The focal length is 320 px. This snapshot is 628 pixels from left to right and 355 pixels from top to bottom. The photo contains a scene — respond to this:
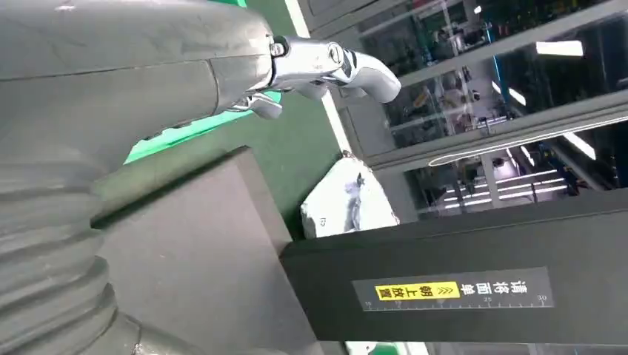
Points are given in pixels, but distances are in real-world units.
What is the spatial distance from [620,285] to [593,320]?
0.049 m

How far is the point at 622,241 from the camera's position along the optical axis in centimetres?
29.1

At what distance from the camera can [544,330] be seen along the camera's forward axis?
351mm

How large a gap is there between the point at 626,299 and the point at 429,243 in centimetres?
18.4

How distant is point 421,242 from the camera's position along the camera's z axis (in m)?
0.366

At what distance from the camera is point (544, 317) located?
34.5 centimetres

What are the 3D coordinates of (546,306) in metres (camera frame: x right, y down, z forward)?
(0.249, 0.137, 0.340)

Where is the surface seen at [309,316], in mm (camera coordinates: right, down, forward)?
(-5, 208, 483)

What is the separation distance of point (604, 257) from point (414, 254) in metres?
0.175

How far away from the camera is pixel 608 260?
0.301 meters

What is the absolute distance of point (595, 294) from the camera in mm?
316

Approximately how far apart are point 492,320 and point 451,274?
2.91 inches

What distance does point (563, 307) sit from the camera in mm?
333

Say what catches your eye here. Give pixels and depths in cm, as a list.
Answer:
- post (459,281): 36.6 cm

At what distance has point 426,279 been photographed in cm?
38.2
